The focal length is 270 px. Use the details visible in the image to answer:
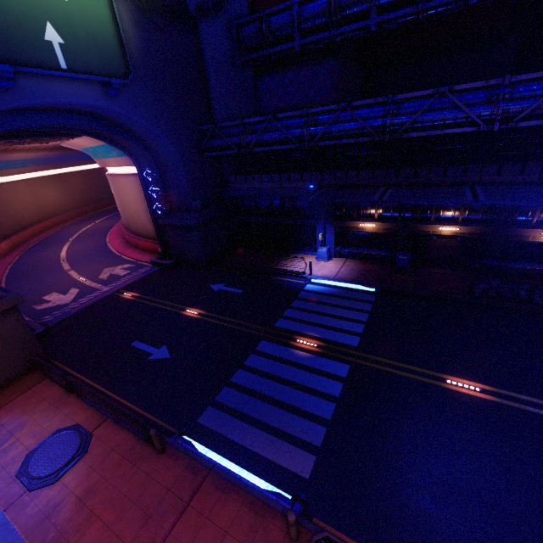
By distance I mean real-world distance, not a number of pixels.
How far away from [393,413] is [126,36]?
2383cm

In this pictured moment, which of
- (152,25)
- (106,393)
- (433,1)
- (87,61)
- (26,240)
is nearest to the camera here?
(106,393)

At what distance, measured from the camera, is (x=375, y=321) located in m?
14.6

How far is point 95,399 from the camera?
38.1ft

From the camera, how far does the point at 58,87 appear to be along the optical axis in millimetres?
13523

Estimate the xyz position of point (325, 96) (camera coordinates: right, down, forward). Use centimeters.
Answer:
(408, -1326, 2055)

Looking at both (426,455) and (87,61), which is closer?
(426,455)

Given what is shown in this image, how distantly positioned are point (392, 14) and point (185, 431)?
24.0 metres

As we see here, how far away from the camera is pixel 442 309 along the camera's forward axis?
15000mm

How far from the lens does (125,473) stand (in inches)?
346

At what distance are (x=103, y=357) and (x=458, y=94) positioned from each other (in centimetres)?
2337

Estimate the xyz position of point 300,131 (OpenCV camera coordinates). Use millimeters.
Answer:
(1931, -9261, 17906)

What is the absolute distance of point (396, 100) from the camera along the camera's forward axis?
1599 centimetres

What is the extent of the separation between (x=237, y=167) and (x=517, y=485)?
24.8 meters

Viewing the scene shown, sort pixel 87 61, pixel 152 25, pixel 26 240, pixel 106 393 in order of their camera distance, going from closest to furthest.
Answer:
pixel 106 393 → pixel 87 61 → pixel 152 25 → pixel 26 240

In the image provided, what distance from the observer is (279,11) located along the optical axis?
65.6 feet

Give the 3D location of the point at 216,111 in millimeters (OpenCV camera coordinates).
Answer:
(-4529, -13235, 22469)

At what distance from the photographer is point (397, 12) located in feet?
51.4

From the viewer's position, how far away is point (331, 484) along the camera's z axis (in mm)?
8094

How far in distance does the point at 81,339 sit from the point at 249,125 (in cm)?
1838

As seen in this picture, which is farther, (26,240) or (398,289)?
(26,240)

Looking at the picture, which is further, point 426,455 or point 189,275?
point 189,275

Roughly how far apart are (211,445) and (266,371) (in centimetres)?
370
